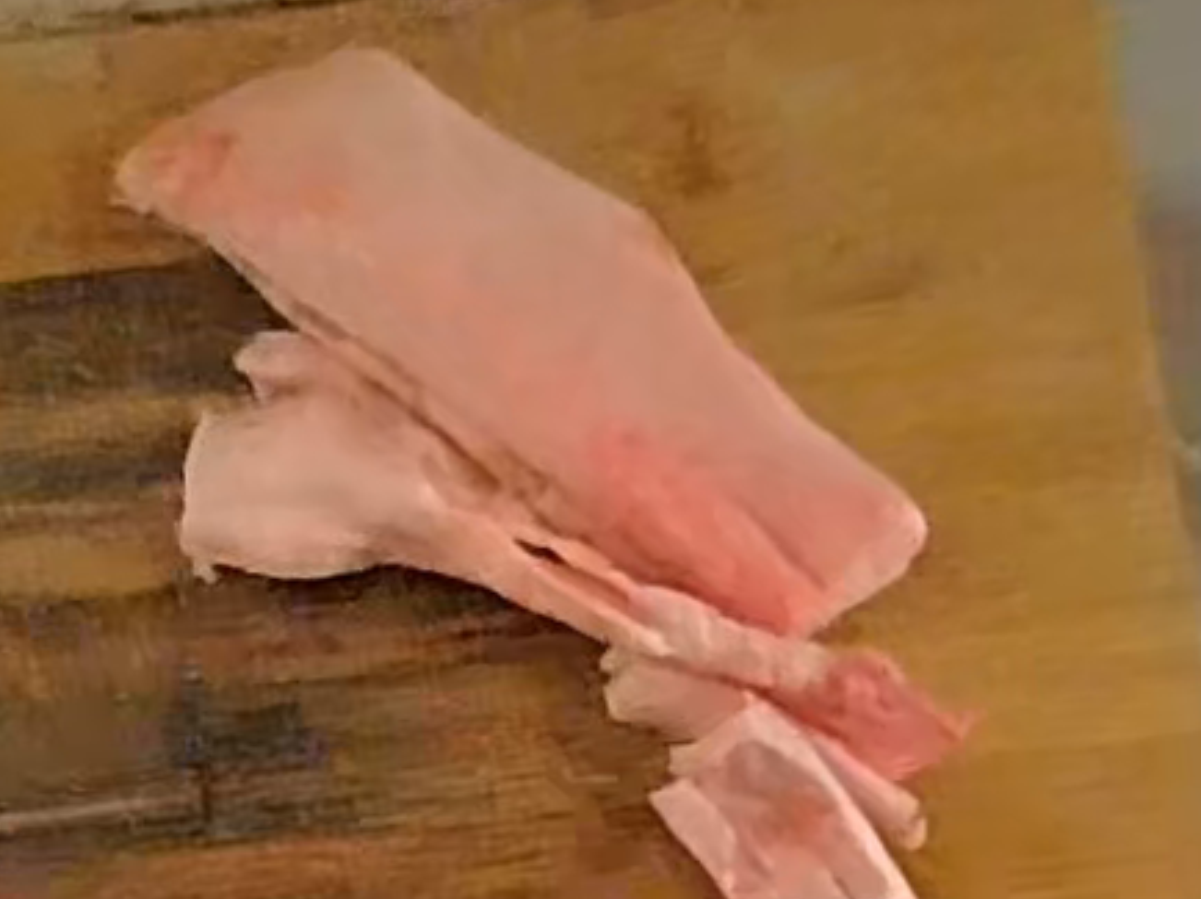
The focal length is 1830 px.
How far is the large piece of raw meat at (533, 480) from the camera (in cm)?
49.0
